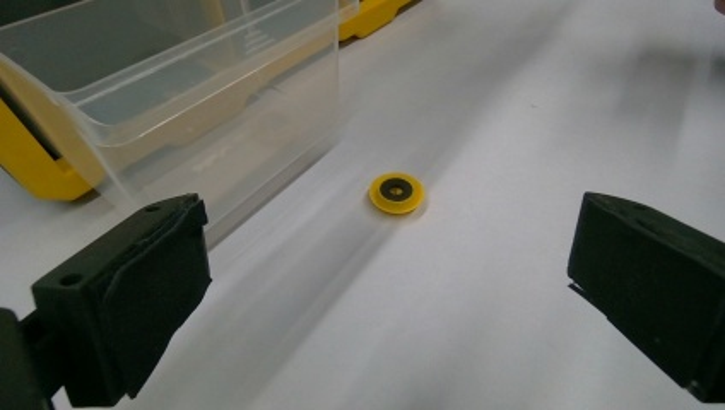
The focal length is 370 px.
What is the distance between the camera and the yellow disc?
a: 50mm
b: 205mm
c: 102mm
b
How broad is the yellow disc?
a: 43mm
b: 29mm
b
